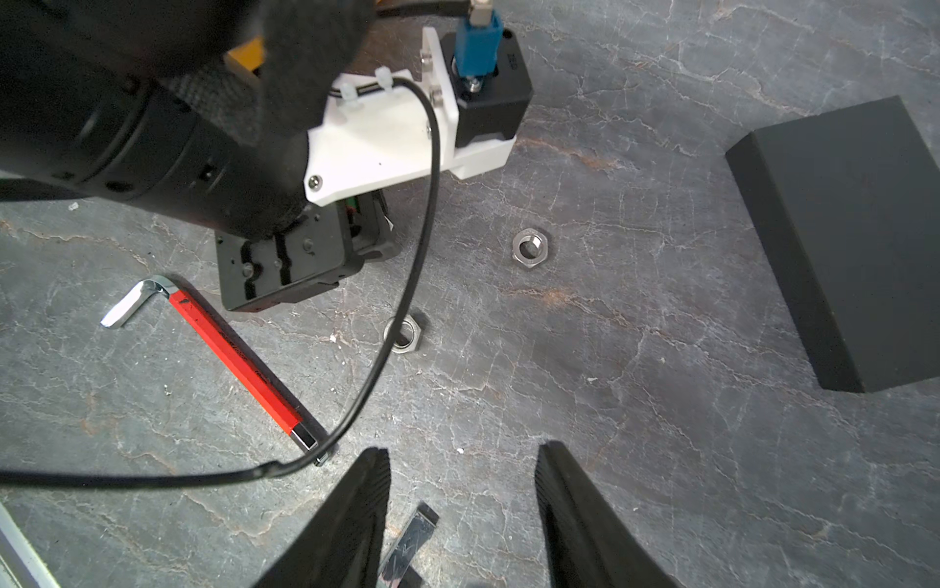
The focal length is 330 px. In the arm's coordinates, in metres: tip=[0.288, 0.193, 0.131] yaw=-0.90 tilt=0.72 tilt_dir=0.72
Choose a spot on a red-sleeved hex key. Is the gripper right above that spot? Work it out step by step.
Red-sleeved hex key: at (234, 356)
Spot straight below the gripper: (471, 420)
Offset right in the image ≈ -0.159 m
Offset up in the image ≈ 0.036 m
Image right, in the arm's axes = (cos(yaw), sin(yaw)) = (cos(-0.90), sin(-0.90)) = (0.622, -0.783)
Image up, in the arm's axes = (-sin(yaw), cos(yaw)) = (0.783, 0.622)
Move = offset right × image right + offset up × image up = -0.159 × (0.622, -0.783) + 0.036 × (0.783, 0.622) = (-0.071, 0.147) m
Goal = tip + move = (0.288, 0.193) + (-0.071, 0.147) = (0.217, 0.340) m
Distance to move = √((-0.071)² + 0.147²) = 0.163 m
Lined up (within 0.02 m)? 0.163 ≥ 0.02, so no
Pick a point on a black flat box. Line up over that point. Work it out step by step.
Black flat box: at (844, 239)
Spot straight below the gripper: (471, 420)
Offset right in the image ≈ 0.229 m
Offset up in the image ≈ 0.105 m
Image right, in the arm's axes = (cos(yaw), sin(yaw)) = (cos(-0.90), sin(-0.90)) = (0.622, -0.783)
Image up, in the arm's axes = (-sin(yaw), cos(yaw)) = (0.783, 0.622)
Move = offset right × image right + offset up × image up = 0.229 × (0.622, -0.783) + 0.105 × (0.783, 0.622) = (0.225, -0.114) m
Goal = tip + move = (0.288, 0.193) + (0.225, -0.114) = (0.513, 0.079) m
Distance to move = √(0.225² + (-0.114)²) = 0.252 m
Lined up before the move (within 0.02 m)? 0.252 ≥ 0.02, so no
